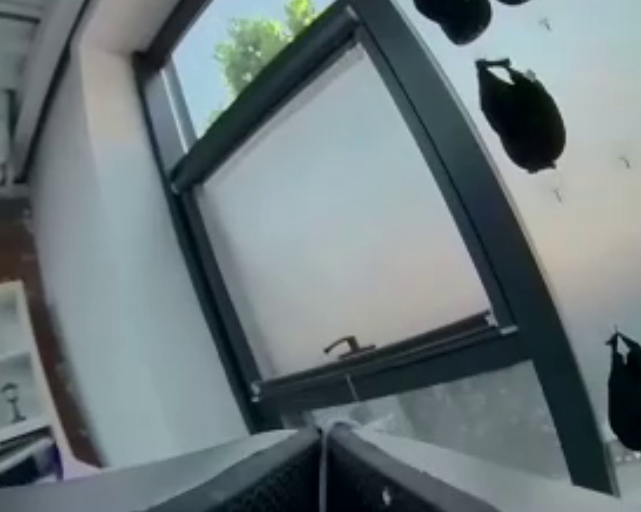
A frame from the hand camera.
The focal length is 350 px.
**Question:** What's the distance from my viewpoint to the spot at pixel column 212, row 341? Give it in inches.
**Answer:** It's about 45.5 in away.

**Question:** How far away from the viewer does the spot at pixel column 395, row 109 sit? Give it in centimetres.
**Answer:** I'd say 77.8 cm.

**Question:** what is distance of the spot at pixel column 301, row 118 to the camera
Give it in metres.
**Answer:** The depth is 0.944 m.

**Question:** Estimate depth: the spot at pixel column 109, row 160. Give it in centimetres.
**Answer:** I'd estimate 111.7 cm.

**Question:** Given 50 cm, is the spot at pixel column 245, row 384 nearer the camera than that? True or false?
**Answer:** False

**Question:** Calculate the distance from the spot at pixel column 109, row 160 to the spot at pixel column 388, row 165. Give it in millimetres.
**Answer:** I get 956 mm.

